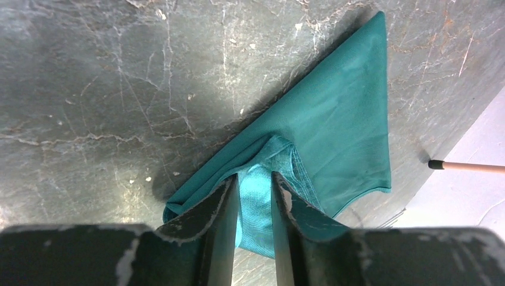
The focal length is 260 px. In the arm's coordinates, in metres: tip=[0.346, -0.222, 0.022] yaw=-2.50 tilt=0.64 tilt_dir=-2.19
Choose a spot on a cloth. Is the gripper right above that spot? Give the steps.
Cloth: pixel (321, 128)
Spot straight below the gripper: (250, 172)
Gap right in the picture ≈ 0.065 m
Gap up in the picture ≈ 0.002 m
Picture right, in the arm's axes = (cos(yaw), sin(yaw)) = (cos(-2.50), sin(-2.50)) = (-0.801, -0.598)
Picture up, in the arm's axes = (-sin(yaw), cos(yaw)) = (0.598, -0.801)
Move = gap right × picture right + gap up × picture up = 0.065 × (-0.801, -0.598) + 0.002 × (0.598, -0.801) = (-0.051, -0.040) m
New position = tip + move = (0.346, -0.222) + (-0.051, -0.040) = (0.295, -0.262) m
Distance to move = √((-0.051)² + (-0.040)²) = 0.065 m
Lined up (within 0.02 m)? 0.065 ≥ 0.02, so no
